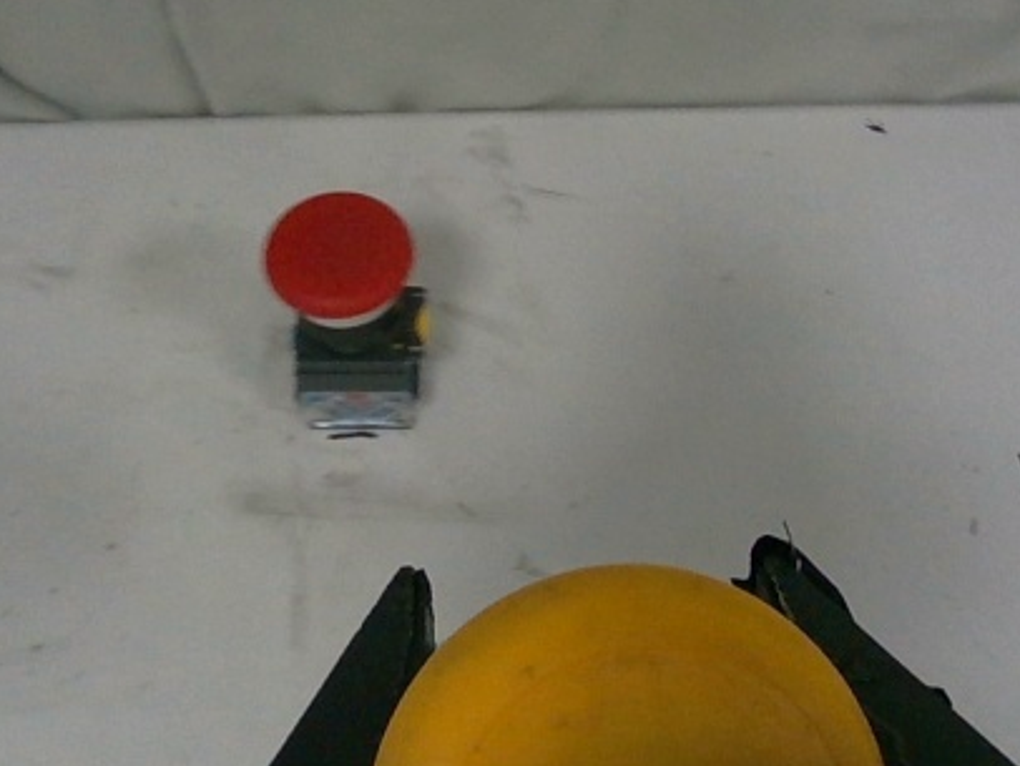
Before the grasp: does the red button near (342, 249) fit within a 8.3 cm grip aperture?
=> yes
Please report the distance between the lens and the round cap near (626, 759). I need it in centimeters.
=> 6.7 cm
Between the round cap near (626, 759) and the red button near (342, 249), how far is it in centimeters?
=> 19.6 cm
